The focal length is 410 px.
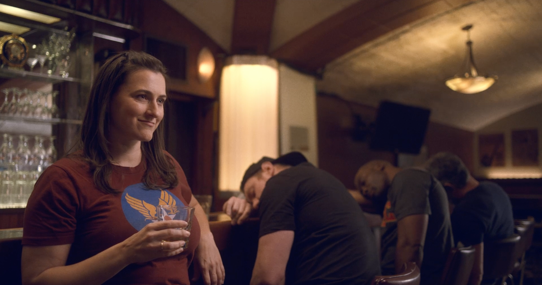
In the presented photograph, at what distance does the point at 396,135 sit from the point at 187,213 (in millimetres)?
6350

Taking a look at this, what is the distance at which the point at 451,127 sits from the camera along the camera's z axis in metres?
9.87

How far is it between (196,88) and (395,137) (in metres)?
3.77

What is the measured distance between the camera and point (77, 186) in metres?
1.07

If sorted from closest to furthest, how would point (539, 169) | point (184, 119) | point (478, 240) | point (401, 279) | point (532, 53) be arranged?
point (401, 279) < point (478, 240) < point (184, 119) < point (532, 53) < point (539, 169)

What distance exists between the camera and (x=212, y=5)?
4480 millimetres

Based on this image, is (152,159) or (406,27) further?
(406,27)

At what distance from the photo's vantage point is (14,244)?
3.94ft

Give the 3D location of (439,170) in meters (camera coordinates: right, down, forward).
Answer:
(1.07, 0.18, 2.63)

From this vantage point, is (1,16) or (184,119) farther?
(184,119)

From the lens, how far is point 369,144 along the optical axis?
23.7ft

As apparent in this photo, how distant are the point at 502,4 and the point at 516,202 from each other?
3.08 meters

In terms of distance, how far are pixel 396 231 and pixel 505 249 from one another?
1.84 ft

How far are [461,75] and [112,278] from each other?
5437 mm

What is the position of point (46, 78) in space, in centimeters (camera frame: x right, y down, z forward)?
(-164, -47, 302)

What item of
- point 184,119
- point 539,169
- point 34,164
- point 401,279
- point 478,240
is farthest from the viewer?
point 539,169

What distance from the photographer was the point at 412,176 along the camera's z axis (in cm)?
212

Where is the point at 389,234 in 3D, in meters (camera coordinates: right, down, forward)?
(0.64, 0.50, 2.24)

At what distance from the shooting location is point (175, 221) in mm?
989

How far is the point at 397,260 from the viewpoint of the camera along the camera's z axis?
2.01 m

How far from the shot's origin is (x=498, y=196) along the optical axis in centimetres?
245

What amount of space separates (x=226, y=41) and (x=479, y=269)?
3669 millimetres

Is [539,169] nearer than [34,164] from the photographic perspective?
No
